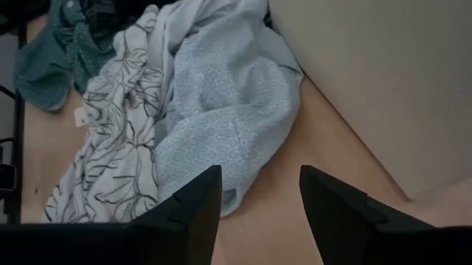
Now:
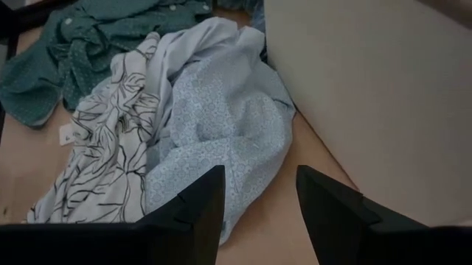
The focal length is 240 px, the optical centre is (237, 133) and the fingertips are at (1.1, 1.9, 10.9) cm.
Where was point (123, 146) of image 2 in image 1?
[131, 121]
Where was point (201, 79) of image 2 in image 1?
[202, 49]
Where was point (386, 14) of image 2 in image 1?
out of view
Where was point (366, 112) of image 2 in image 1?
[374, 67]
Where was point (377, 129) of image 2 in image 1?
[387, 84]
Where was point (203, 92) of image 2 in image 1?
[205, 61]
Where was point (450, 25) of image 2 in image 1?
out of view
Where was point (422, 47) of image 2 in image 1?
out of view
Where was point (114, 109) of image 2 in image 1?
[120, 86]
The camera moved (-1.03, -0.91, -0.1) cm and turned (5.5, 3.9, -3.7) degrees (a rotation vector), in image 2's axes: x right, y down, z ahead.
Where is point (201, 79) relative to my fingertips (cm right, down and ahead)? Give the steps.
Same point in image 1: (202, 49)
Lens distortion: small
Corrected for the turn = (202, 49) rotated by (-5.5, -3.9, 3.7) degrees = (191, 71)
Shift in x = 191 - 201 = -10 px
Pixels from centre = 191 - 237 = -46 px
Depth = (focal length * move right - pixels from centre * move ahead) / shift = (240 * (-1.03) - (-46) * (-0.1)) / (-10) = (-247.2 - 4.6) / (-10) = -251.8 / (-10) = 25.2 cm
Right of the camera = (x - centre x) * depth / focal length = (201 - 237) * 25.2 / 240 = -3.8 cm
Down from the camera = (y - centre y) * depth / focal length = (79 - 133) * 25.2 / 240 = -5.7 cm
Offset = (right, down, depth) - fingertips = (-3.8, -5.7, 25.2) - (1.1, 1.9, 10.9) = (-4.9, -7.6, 14.3) cm
Between the fingers? no
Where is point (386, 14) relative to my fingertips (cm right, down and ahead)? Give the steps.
Same point in image 1: out of view, so can't triangulate
Depth by eye ~ 14.6 cm
Right of the camera ~ 9.1 cm
Down from the camera ~ -7.4 cm
Offset = (right, down, depth) - fingertips = (9.1, -7.4, 14.6) - (1.1, 1.9, 10.9) = (8.0, -9.3, 3.7) cm
Between the fingers? no
